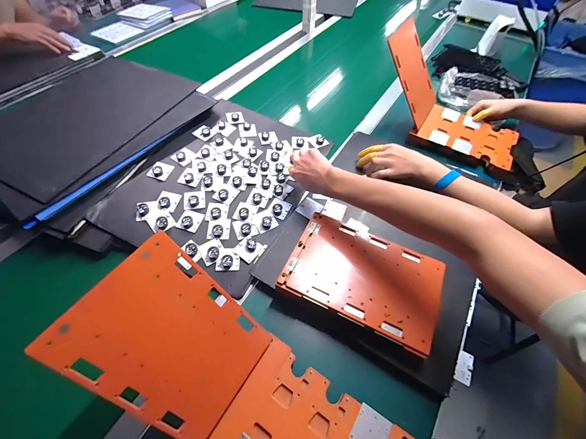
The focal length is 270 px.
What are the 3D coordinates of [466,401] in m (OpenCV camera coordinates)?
(0.602, 0.628, 0.950)

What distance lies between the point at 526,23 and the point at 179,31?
1.30 meters

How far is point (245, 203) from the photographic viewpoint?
60.2cm

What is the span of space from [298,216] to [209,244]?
0.628 ft

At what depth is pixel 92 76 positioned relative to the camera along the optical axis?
75.2 cm

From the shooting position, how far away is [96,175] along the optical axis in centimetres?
58.2

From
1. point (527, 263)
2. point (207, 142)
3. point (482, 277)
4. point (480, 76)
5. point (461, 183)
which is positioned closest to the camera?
point (527, 263)

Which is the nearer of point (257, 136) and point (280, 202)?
point (280, 202)

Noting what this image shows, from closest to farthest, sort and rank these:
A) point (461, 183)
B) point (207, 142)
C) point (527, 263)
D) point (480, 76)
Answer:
point (527, 263), point (461, 183), point (207, 142), point (480, 76)

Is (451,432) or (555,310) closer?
(555,310)

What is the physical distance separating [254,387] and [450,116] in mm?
793

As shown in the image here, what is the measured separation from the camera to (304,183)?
0.54 m

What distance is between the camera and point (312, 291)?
0.45 meters

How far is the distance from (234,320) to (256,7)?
59.68 inches

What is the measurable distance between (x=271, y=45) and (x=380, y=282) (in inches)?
40.28

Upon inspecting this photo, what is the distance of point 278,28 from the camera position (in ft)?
4.56

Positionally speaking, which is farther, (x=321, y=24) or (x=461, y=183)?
(x=321, y=24)

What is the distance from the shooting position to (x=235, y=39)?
51.49 inches

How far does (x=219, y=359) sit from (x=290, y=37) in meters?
1.18

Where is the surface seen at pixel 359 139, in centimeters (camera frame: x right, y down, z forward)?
(17.6, -21.3, 71.8)

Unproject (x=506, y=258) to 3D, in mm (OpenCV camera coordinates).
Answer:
(236, 43, 302)

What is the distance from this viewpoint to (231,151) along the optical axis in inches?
26.98

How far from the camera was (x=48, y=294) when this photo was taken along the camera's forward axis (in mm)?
518
